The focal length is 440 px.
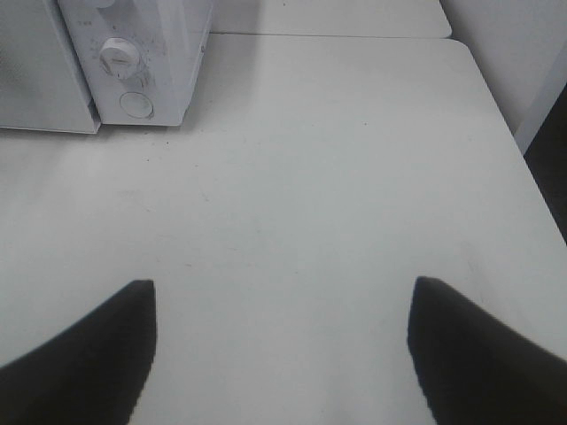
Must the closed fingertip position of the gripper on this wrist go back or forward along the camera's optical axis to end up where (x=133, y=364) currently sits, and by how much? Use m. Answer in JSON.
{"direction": "back", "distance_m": 0.019}

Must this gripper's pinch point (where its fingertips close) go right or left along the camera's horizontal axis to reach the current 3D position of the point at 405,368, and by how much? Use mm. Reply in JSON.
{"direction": "right", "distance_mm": 94}

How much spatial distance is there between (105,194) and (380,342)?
0.310m

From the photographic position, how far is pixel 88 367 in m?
0.080

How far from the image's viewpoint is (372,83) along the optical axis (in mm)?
610

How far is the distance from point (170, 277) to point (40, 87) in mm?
264

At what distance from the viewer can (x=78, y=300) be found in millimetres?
384

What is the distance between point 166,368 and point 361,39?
0.551 m

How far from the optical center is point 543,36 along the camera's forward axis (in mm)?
529

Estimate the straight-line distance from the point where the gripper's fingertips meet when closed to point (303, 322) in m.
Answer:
0.261

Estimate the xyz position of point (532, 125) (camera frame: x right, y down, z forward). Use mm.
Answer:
(324, -91, 578)

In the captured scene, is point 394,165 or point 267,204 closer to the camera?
point 267,204

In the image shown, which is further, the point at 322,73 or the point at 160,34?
the point at 322,73

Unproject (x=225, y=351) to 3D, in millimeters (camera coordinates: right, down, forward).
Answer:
(-46, 124, 354)

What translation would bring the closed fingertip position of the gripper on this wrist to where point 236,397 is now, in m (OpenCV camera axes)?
(-0.034, 0.119, 0.210)

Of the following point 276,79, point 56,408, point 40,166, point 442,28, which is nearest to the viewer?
point 56,408

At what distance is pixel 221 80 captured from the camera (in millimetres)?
611

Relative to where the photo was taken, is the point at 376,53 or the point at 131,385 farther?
the point at 376,53

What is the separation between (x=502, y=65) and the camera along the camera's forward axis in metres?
0.616

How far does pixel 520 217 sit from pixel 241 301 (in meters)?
0.294

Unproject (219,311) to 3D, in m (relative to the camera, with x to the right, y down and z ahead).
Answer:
(-0.054, 0.099, 0.377)

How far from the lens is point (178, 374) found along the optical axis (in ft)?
1.123

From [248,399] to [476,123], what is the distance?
1.391 ft

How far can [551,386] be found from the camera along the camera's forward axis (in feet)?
0.227

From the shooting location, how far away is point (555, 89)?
539mm

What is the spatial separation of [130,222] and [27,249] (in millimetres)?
94

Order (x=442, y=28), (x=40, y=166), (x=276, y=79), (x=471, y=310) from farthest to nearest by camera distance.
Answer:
1. (x=442, y=28)
2. (x=276, y=79)
3. (x=40, y=166)
4. (x=471, y=310)
